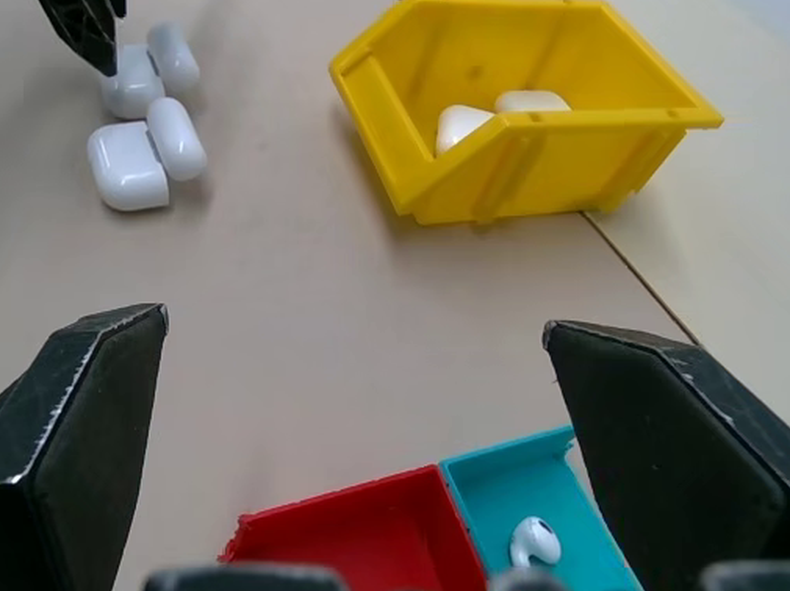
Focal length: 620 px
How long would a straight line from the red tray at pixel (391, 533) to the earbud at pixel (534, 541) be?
0.049 m

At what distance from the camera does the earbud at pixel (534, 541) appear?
0.212 m

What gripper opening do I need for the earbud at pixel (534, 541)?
0.017 m

